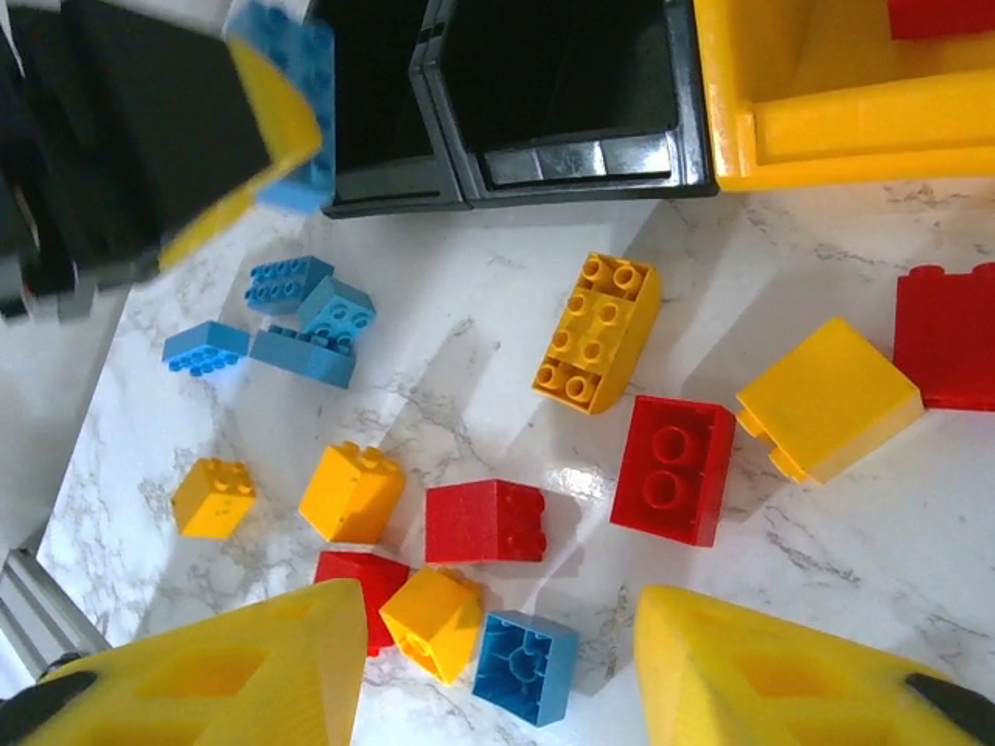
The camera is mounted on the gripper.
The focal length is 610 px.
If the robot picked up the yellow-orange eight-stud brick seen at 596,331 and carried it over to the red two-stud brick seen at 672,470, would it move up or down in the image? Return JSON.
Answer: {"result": "down"}
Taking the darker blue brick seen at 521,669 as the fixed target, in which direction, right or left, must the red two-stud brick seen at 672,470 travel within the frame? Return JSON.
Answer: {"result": "left"}
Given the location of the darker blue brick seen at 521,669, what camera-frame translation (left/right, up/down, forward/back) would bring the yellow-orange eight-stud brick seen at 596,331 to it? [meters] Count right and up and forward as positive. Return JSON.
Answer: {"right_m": -0.031, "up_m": -0.131, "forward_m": -0.012}
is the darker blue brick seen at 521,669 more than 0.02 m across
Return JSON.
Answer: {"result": true}
